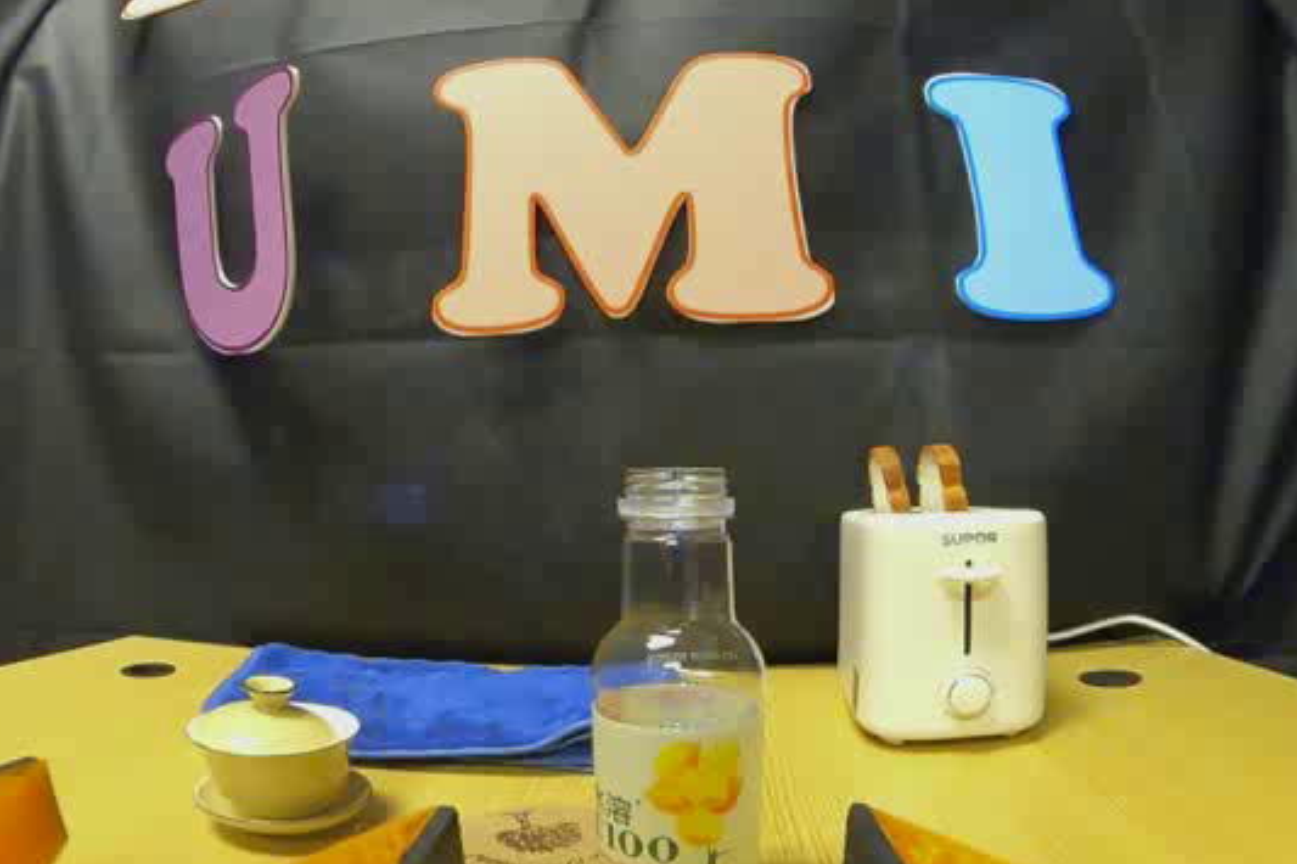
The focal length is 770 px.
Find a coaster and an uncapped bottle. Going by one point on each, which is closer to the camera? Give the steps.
Coaster: pixel (529, 845), depth ≈ 32.8 cm
Uncapped bottle: pixel (682, 721), depth ≈ 24.1 cm
Comparison: 24.1 < 32.8
Closer to the camera: uncapped bottle
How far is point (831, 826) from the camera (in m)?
0.353
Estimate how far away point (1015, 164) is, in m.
0.668
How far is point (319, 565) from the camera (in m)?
0.728
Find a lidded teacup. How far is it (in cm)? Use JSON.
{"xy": [276, 760], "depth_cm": 30.1}
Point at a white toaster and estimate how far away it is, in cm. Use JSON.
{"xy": [947, 619], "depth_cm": 45.1}
